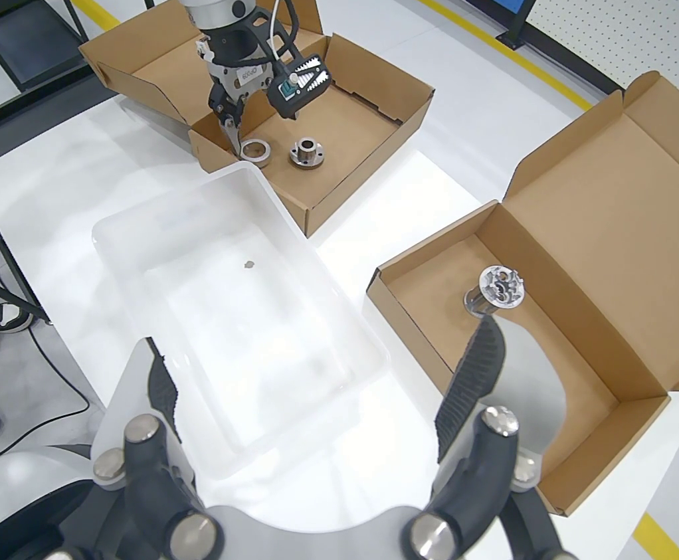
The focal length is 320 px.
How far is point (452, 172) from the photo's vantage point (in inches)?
49.90

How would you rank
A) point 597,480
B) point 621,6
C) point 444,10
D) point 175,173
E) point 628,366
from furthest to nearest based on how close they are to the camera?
point 444,10 > point 621,6 > point 175,173 > point 628,366 > point 597,480

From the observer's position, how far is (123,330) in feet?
1.24

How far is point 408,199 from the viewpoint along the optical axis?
506 mm

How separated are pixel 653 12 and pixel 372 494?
190.0 cm

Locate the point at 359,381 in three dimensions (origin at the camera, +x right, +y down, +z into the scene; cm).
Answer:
(2.3, 12.2, 37.1)

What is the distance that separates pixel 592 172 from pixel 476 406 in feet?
1.62

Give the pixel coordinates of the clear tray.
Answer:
(230,328)

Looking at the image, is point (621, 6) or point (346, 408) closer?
point (346, 408)

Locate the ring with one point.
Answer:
[256,151]

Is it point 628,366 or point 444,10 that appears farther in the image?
point 444,10

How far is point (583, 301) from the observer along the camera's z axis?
1.294 ft

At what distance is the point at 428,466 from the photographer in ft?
1.17

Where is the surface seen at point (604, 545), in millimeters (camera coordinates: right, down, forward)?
(311, 309, 330)

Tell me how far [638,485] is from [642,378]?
13.8 centimetres

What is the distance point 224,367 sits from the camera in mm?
374

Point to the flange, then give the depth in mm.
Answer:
[305, 153], 492 mm

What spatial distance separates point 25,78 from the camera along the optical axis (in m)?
1.04

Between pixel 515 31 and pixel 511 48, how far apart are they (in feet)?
0.29

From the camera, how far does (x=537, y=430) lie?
0.08 metres
